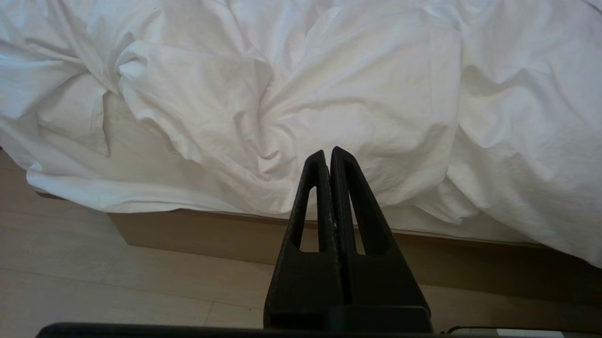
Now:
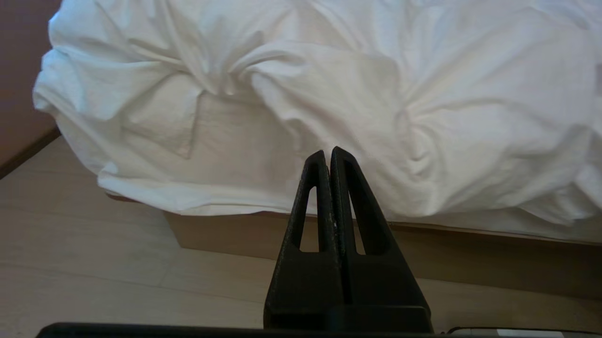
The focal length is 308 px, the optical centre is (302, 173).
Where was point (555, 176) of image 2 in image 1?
[427, 175]
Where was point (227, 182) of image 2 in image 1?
[148, 180]
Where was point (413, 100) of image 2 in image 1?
[280, 99]
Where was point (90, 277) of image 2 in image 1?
[34, 274]
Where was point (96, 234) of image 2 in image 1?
[46, 231]
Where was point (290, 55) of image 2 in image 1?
[138, 57]
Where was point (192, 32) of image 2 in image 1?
[84, 32]
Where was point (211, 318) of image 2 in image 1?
[149, 314]
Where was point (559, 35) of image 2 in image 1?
[430, 37]
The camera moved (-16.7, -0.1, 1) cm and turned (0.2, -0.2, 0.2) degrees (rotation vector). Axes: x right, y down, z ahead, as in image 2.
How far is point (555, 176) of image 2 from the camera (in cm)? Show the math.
In image 1: (427, 175)
Lens distortion: small
Corrected for the turn = (427, 175) rotated by (-0.2, 0.2, -0.2) degrees = (428, 176)
Shift in x = 428 - 555 = -127 px
Pixels from centre = 428 - 302 = 126 px
Depth = (focal length · move right - pixels from centre · move ahead) / shift = (308 · (-16.7) - 126 · 1) / (-127) = (-5143.6 - 126) / (-127) = -5269.6 / (-127) = 41.5 cm
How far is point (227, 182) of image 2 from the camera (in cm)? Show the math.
In image 1: (148, 180)
Lens distortion: small
Corrected for the turn = (148, 180) rotated by (-0.2, 0.2, -0.2) degrees = (149, 182)
Shift in x = 149 - 227 = -78 px
Pixels from centre = 149 - 302 = -153 px
Depth = (focal length · move right - pixels from centre · move ahead) / shift = (308 · (-16.7) - (-153) · 1) / (-78) = (-5143.6 - (-153)) / (-78) = -4990.6 / (-78) = 64.0 cm
